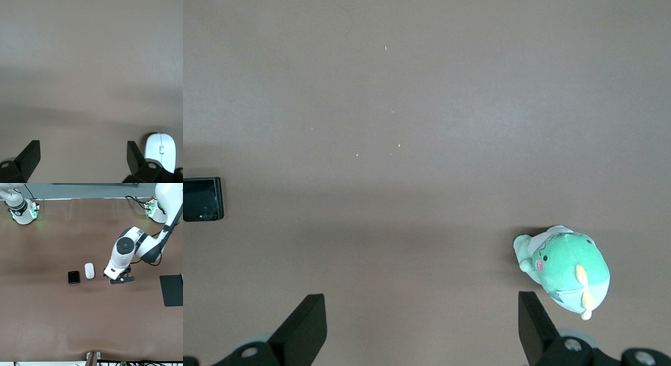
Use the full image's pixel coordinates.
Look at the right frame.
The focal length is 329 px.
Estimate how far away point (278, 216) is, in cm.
63.3
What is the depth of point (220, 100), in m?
0.613
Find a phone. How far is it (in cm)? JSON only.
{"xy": [201, 199], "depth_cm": 61.7}
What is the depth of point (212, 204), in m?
0.619
